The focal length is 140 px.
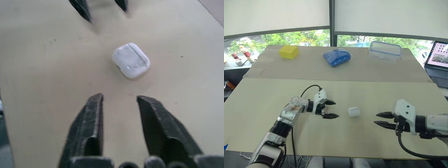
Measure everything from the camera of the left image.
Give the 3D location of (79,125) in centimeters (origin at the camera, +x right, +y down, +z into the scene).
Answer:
(-1.5, 1.9, 6.3)

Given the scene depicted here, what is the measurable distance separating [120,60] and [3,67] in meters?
0.16

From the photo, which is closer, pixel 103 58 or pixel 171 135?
pixel 171 135

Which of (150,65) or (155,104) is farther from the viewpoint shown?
(150,65)

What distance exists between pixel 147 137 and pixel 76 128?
4.0 cm

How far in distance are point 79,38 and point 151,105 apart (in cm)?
17.6

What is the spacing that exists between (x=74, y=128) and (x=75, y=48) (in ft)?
0.54

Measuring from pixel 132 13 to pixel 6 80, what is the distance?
22.2 cm

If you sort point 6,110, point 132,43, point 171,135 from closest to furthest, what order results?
point 171,135 → point 6,110 → point 132,43

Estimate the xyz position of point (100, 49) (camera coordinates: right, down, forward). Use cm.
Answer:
(-1.8, -5.3, 20.8)

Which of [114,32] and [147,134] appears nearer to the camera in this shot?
[147,134]

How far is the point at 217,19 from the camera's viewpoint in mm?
258

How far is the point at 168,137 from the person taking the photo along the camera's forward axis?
0.193ft

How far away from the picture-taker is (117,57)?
201 mm

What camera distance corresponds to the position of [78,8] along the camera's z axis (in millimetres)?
185

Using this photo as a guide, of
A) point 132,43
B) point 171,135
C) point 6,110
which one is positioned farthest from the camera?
point 132,43

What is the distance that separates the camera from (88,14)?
7.38 inches

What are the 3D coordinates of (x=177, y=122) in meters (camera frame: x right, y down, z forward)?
(0.032, 0.018, 0.066)

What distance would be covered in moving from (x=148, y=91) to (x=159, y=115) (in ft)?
0.39

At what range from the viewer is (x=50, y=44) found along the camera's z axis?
20.4 cm

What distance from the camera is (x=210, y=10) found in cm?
26.5

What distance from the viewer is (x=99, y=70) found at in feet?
0.64

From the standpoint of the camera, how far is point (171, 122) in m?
0.07
